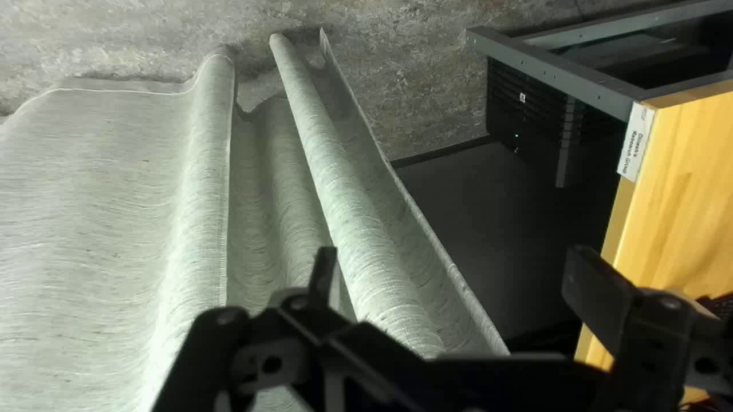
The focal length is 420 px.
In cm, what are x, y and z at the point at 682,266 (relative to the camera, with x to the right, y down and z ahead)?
(76.3, 14.3, 102.1)

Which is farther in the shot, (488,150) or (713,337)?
(488,150)

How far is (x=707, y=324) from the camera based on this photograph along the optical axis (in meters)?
0.11

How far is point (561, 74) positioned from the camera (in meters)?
0.99

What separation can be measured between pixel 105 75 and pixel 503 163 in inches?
56.11

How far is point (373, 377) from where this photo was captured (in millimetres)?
83

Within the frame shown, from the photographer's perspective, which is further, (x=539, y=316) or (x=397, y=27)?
(x=539, y=316)

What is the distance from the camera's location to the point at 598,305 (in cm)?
13.6

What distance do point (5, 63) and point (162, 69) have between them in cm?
41.2

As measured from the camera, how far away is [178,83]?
1.30m

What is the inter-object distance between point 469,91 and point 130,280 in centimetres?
129.1

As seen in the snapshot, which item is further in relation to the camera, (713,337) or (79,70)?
(79,70)

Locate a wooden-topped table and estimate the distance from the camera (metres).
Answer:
(681,199), 0.889 metres

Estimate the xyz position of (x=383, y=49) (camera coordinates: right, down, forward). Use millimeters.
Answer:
(51, -522, 1385)

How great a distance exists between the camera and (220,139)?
698 millimetres

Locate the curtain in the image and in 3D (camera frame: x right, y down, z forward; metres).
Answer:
[108,217], at (-0.439, 0.017, 0.711)

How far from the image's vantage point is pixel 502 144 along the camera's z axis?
1.66m

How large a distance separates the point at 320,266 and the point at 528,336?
250.7 centimetres

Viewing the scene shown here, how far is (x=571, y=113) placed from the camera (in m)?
1.11
